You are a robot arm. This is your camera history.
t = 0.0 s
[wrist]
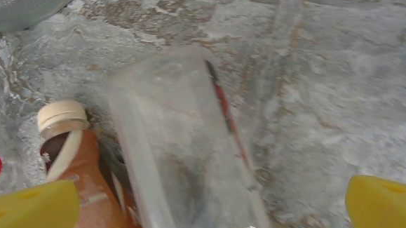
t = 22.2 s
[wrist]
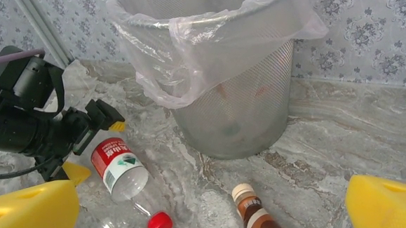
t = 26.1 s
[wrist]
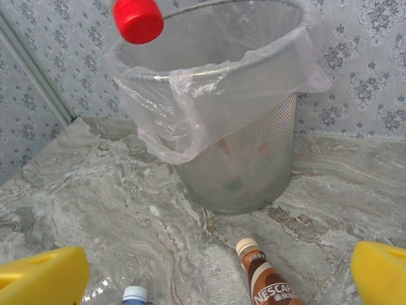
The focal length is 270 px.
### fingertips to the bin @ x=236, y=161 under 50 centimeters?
yes

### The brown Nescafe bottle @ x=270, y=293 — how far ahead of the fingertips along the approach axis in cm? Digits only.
14.3

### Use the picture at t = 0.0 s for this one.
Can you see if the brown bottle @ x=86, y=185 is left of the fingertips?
yes

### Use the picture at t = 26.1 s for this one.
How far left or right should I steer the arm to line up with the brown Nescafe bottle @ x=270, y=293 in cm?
right 6.2

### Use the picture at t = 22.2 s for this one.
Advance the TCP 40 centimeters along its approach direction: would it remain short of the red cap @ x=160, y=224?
no

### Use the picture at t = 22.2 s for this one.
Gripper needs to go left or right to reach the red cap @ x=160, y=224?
left

